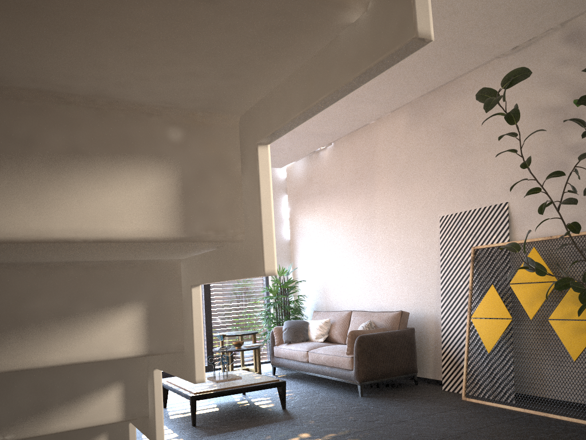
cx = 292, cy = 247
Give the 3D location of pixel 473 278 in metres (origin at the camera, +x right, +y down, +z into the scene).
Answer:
(1.98, 0.34, 5.57)

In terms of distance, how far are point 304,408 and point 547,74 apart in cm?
411

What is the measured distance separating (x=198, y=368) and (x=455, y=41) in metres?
4.63

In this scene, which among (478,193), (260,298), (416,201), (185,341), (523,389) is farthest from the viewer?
(260,298)

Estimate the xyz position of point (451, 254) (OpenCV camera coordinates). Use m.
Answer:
(1.84, 0.08, 5.87)

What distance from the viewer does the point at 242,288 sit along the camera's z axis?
8.96 m

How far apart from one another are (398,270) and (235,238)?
6266 mm

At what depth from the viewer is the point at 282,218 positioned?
30.5 feet

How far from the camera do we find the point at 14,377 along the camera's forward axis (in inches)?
41.0

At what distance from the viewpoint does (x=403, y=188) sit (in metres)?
6.65

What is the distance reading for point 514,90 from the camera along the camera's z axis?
5189 millimetres

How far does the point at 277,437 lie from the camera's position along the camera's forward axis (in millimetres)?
4318

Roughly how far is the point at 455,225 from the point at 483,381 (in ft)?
5.73

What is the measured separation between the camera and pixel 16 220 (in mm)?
553

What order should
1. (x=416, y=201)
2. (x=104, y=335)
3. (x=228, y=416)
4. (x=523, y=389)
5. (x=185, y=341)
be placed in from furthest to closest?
1. (x=416, y=201)
2. (x=228, y=416)
3. (x=523, y=389)
4. (x=185, y=341)
5. (x=104, y=335)

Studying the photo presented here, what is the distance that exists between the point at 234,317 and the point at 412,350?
12.0 feet

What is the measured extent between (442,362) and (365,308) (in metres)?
1.72

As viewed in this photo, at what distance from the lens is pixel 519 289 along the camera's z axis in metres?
4.96

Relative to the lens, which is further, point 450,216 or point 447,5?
point 450,216

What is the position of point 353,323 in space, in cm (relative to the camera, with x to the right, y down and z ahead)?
(82, 103, 688)

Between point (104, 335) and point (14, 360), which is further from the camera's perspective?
point (104, 335)

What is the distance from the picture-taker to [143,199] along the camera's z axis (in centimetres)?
62

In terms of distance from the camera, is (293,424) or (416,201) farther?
(416,201)
